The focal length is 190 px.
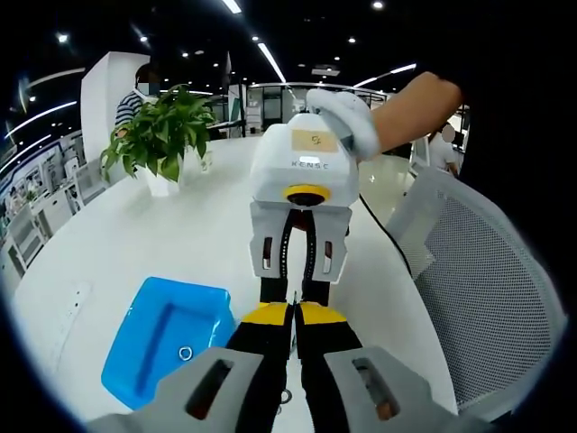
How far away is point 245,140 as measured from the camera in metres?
1.432

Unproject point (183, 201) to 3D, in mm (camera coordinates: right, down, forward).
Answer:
(-314, -45, 483)

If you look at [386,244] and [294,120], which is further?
[386,244]

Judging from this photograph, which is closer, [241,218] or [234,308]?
[234,308]

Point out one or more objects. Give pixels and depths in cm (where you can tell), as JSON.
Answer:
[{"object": "washer", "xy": [184, 354], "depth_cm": 15.0}, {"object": "mesh office chair", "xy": [487, 298]}, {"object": "container", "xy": [161, 338], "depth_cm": 15.9}]

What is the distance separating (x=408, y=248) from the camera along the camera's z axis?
322 mm

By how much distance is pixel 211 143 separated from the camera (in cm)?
142.4

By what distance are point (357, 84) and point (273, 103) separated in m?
2.782

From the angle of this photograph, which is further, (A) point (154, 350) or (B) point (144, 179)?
(B) point (144, 179)

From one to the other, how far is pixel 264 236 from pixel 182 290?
0.133 meters

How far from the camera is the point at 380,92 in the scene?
468.7 centimetres

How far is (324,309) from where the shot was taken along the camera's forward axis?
97 millimetres

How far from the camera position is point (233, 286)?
0.252 metres

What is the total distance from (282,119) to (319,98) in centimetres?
620.8

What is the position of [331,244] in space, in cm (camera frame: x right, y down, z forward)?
(3.2, 2.2, 15.5)

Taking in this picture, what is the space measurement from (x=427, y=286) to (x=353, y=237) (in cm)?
17.0

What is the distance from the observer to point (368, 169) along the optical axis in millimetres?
3629

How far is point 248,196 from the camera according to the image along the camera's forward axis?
50.7cm
